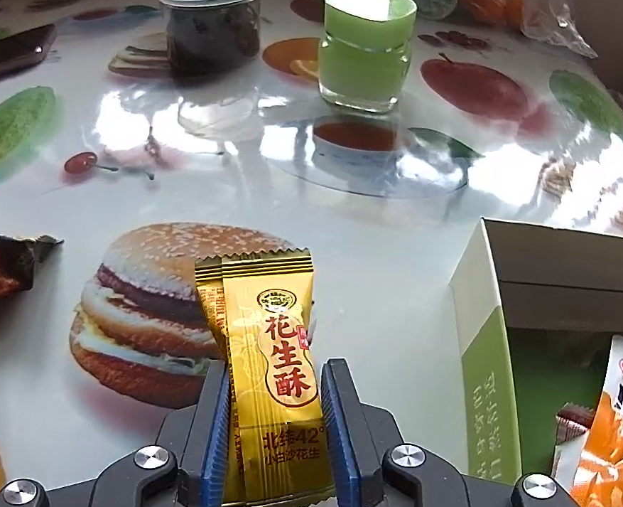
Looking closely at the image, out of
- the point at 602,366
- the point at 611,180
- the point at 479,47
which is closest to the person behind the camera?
the point at 602,366

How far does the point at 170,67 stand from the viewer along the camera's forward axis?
0.273m

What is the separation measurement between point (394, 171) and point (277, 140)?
6.3cm

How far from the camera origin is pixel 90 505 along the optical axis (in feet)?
0.192

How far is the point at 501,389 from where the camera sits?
11.4cm

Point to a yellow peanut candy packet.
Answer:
(271, 345)

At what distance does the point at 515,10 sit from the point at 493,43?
0.044 meters

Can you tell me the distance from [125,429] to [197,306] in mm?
55

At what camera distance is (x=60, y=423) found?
127mm

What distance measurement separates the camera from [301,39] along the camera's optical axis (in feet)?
1.007

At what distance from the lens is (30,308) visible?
153 mm

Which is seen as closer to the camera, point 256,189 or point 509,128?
point 256,189

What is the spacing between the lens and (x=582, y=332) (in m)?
0.161

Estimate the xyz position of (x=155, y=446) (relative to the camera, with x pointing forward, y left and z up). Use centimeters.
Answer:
(7.6, 3.0, -3.8)

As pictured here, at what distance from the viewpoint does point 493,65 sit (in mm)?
308

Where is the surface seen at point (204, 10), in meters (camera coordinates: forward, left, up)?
(0.241, 0.064, 0.155)

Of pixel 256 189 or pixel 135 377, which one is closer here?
pixel 135 377

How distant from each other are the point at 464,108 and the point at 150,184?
199mm
